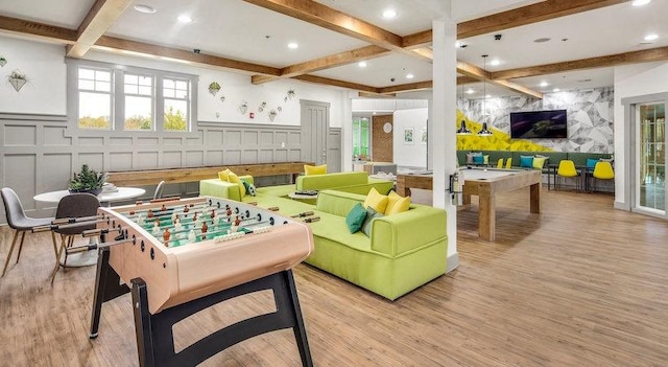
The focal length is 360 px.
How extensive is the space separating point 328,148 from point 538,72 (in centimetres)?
530

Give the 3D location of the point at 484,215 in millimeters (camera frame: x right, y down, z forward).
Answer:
(2080, 446, 4973)

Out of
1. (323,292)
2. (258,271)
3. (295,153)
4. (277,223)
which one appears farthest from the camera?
(295,153)

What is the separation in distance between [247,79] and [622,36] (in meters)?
6.92

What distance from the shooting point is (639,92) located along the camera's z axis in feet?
22.1

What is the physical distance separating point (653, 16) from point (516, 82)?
15.7ft

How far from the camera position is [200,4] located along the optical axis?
4.24 metres

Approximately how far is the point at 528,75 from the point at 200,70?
22.5 feet

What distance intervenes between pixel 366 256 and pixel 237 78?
6.31 meters

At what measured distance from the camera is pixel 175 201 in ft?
10.1

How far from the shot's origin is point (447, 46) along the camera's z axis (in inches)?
149

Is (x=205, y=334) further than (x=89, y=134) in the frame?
No

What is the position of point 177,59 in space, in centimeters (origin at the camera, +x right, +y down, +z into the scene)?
(-266, -212, 615)

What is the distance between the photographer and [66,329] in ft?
8.35

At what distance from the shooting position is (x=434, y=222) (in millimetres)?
3391

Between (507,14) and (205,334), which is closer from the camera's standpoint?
(205,334)

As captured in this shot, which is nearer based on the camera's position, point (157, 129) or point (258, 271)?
point (258, 271)

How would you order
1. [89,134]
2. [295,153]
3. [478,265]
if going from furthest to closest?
[295,153]
[89,134]
[478,265]

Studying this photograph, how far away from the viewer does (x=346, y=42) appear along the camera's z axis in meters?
5.74

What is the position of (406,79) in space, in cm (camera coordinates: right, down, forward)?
(183, -261, 911)

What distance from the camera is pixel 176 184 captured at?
7324 millimetres

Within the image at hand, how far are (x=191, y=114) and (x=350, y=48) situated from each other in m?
3.56

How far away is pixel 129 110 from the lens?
21.9 feet
